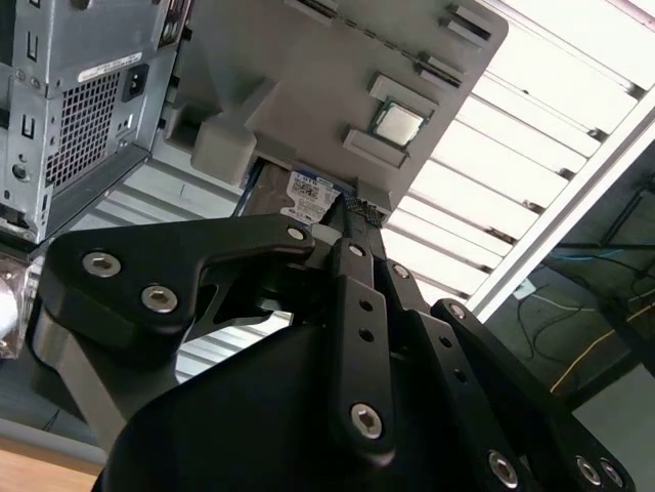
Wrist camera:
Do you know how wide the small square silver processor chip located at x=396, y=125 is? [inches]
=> 1.3 inches
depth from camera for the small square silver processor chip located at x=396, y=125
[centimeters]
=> 33.4 centimeters
